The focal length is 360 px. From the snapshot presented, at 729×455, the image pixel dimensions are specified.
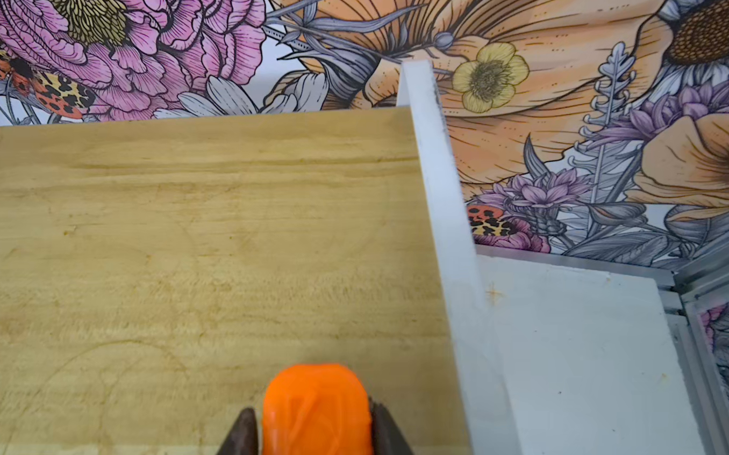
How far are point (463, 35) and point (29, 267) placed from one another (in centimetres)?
31.5

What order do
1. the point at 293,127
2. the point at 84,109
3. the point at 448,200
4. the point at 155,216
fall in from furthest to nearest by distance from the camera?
the point at 84,109
the point at 293,127
the point at 155,216
the point at 448,200

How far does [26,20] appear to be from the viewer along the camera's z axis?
12.14 inches

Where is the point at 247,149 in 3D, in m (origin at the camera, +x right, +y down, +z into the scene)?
(-0.057, -0.035, 0.167)

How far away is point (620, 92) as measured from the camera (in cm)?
33.2

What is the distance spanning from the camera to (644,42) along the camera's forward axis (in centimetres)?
29.7

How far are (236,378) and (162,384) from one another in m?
0.025

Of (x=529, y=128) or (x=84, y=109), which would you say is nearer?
(x=529, y=128)

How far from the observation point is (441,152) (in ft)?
0.445

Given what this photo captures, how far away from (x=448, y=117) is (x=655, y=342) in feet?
1.205

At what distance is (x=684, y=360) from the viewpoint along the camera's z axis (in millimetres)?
495

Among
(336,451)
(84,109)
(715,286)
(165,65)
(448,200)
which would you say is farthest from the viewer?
(715,286)

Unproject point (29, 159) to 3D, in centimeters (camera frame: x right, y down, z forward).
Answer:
(-16.7, -3.2, 15.7)

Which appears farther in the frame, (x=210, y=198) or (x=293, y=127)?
(x=293, y=127)

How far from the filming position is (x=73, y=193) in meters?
0.149

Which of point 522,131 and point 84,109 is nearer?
point 522,131

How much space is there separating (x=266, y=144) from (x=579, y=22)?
25.6cm

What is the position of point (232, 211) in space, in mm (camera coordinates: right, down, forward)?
(-58, -6, 150)

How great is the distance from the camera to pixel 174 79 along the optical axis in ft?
1.164

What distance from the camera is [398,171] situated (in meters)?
0.164

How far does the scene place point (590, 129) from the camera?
0.367m

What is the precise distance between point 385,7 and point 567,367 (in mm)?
424

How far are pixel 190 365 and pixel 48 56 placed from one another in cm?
41.9
